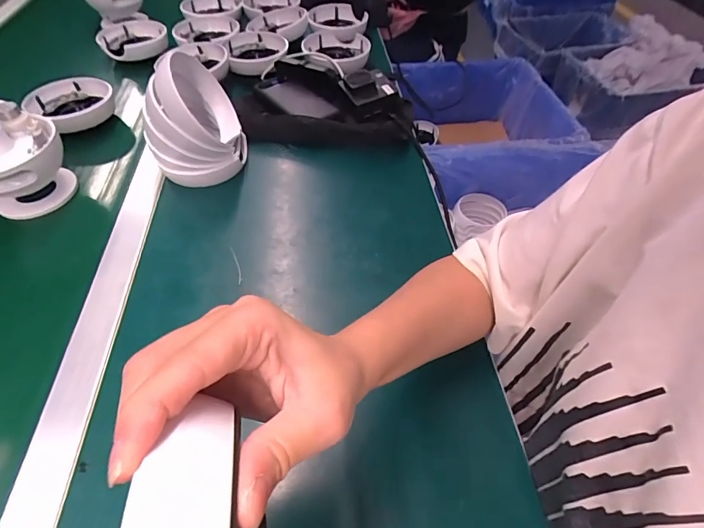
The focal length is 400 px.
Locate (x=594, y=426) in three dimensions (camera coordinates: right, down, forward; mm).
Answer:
(129, 87, 212)

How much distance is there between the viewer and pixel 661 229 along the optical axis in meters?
0.200

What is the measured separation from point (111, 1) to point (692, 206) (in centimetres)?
99.7

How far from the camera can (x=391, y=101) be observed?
1.971 ft

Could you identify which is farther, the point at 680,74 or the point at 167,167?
the point at 680,74

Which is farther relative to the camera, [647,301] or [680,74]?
[680,74]

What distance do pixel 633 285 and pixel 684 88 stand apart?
2.238 metres

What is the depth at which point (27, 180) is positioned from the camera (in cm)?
45.2

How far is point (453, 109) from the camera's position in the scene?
4.046ft

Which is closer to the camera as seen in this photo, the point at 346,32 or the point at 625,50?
the point at 346,32

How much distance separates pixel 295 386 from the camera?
159 millimetres

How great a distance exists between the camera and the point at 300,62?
63.2cm

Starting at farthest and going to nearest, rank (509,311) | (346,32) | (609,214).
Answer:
(346,32) → (509,311) → (609,214)

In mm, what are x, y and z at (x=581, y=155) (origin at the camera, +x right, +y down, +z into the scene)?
(500, -235, 869)

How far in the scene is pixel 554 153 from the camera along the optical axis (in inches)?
34.48

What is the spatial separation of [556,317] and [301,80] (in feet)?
1.731

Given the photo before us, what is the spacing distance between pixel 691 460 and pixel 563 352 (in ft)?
0.400

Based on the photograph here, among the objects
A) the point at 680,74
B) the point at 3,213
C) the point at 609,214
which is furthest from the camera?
the point at 680,74

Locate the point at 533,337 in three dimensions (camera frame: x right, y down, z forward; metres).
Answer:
(0.130, 0.053, 0.287)

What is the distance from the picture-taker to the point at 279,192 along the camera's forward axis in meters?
0.507

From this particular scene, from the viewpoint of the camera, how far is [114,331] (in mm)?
383

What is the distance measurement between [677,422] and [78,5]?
111.6 centimetres

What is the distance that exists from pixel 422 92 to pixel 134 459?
120.9cm
